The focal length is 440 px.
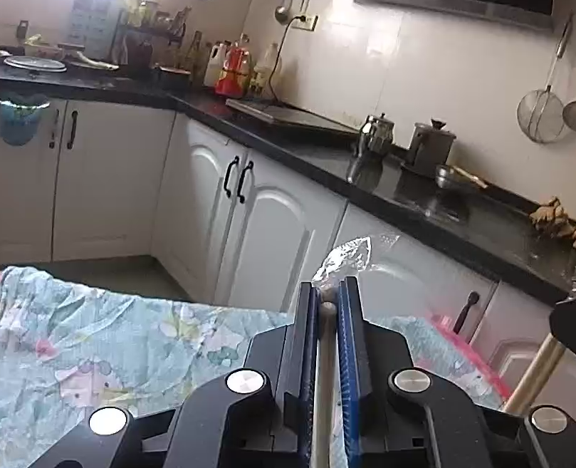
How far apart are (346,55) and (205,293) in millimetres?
1062

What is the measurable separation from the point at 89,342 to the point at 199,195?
0.97 m

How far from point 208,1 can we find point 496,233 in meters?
1.72

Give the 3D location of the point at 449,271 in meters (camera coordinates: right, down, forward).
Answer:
(0.313, 0.076, 0.814)

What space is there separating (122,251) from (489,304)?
1333 millimetres

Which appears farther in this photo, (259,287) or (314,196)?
(259,287)

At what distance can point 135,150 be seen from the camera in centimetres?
145.7

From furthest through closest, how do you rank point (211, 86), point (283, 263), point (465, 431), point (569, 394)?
point (211, 86), point (283, 263), point (569, 394), point (465, 431)

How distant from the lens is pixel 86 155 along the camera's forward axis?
1.34 metres

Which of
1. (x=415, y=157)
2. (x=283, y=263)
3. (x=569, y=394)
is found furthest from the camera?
(x=415, y=157)

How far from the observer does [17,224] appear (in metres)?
1.27

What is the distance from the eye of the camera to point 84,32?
1.59 m

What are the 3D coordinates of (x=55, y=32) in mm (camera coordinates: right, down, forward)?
(-996, -811, 1513)

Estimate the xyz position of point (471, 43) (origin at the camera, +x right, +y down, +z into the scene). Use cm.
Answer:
(60.1, -62.0, 125.6)

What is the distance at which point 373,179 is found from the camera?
40.88 inches

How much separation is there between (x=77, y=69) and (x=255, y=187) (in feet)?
2.80

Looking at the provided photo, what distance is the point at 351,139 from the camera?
4.605 ft

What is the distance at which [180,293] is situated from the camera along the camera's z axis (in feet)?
5.17

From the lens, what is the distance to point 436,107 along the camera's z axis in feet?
4.51

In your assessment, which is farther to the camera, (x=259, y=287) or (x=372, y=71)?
(x=372, y=71)

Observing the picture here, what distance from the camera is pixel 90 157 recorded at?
1353 mm

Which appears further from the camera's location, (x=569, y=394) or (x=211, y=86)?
(x=211, y=86)

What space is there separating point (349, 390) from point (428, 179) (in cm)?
123.4
